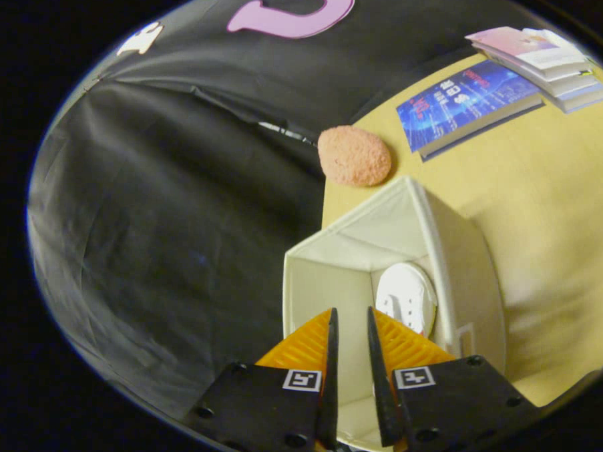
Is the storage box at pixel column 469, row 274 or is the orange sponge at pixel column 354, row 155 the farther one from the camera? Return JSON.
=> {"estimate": "orange sponge"}
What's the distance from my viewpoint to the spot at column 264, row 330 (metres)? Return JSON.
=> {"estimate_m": 0.531}
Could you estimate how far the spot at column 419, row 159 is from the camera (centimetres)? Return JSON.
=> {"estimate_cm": 35.2}
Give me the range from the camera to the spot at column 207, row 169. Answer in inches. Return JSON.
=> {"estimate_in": 24.1}
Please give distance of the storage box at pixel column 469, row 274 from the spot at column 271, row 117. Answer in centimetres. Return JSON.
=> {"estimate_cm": 83.3}
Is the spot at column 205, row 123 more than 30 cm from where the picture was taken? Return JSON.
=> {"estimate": true}
